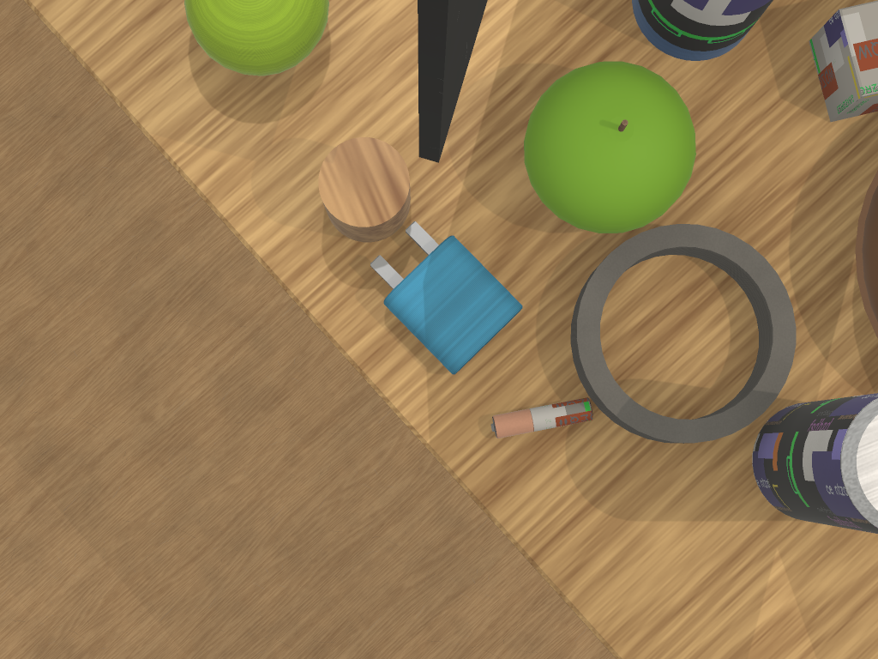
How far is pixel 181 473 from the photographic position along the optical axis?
143.4cm

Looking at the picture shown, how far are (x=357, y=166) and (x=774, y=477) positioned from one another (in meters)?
0.221

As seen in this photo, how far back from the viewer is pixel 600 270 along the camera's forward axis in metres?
0.578

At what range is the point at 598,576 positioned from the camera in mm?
589

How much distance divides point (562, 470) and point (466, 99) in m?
0.176

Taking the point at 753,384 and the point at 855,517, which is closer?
the point at 855,517

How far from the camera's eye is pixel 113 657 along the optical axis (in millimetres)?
1415

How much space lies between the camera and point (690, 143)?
0.554 metres

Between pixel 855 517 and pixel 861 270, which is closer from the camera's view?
pixel 855 517

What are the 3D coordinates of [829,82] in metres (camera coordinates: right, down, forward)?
(0.178, -0.112, 0.599)

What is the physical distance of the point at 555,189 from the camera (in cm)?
55.4

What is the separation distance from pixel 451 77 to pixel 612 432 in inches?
8.76

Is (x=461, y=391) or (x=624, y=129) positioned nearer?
(x=624, y=129)

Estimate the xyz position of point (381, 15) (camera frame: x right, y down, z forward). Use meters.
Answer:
(-0.027, -0.146, 0.612)

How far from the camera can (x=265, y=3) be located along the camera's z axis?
55.3 cm

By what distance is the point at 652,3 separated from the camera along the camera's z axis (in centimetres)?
57.8

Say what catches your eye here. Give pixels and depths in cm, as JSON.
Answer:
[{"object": "battery", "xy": [542, 418], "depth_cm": 58.5}]

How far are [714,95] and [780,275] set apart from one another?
8.9 centimetres
